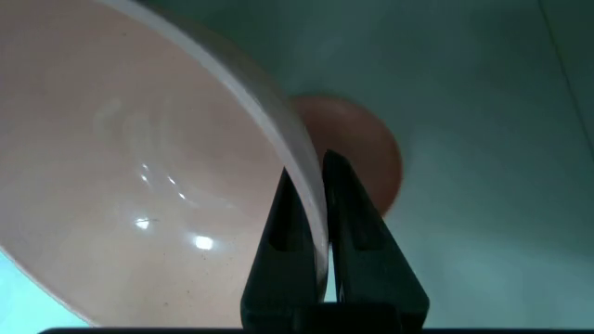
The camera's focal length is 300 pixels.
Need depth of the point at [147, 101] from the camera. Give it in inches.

6 inches

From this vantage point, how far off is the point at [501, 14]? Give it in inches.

14 inches

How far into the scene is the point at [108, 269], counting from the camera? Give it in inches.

6 inches

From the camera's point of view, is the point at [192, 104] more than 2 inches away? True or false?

true

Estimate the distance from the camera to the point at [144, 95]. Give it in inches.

5 inches

